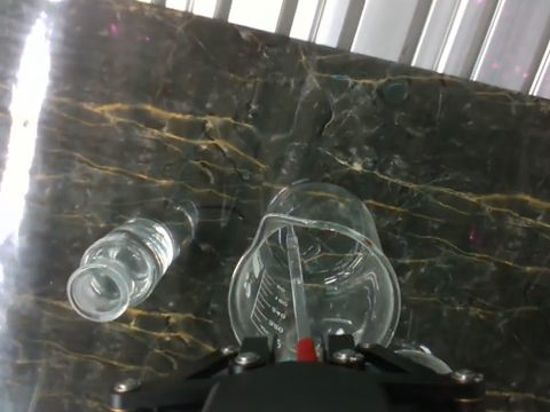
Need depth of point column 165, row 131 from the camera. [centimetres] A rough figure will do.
approximately 34cm
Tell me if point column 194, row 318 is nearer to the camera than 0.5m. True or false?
true
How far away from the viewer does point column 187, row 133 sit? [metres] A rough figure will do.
approximately 0.34m
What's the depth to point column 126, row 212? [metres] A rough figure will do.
approximately 0.36m
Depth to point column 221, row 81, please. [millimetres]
approximately 333mm
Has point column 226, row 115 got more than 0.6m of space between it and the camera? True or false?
false
